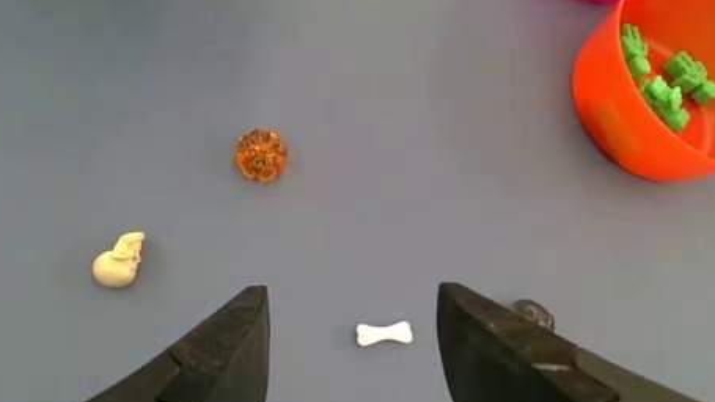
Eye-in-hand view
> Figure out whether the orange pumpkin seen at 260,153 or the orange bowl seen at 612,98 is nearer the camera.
The orange pumpkin is in front.
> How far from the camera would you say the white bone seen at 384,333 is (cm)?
Roughly 22.2cm.
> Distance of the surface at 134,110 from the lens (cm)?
22.0cm from the camera.
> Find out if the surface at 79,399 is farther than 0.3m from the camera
no
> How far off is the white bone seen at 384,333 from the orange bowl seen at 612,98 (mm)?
Looks like 169mm.
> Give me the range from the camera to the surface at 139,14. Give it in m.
I'd estimate 0.236m.
